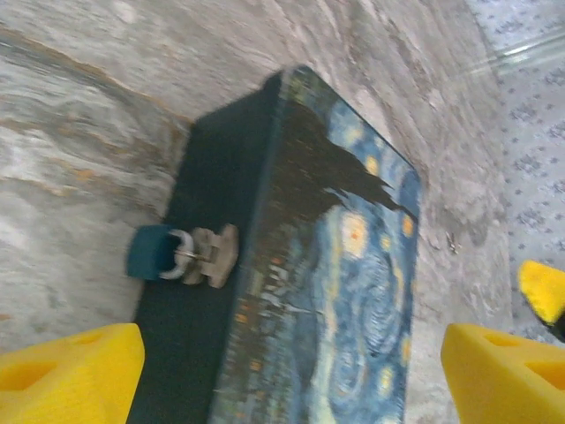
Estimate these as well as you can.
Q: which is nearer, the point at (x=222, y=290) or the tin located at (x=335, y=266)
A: the point at (x=222, y=290)
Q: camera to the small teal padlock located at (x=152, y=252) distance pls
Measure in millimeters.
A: ~148 mm
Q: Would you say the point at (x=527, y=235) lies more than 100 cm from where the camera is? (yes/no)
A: no
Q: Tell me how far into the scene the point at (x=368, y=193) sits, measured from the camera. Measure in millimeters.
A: ~174 mm
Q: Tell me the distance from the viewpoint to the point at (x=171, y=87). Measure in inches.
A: ~7.2 in
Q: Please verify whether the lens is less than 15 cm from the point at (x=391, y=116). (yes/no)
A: no
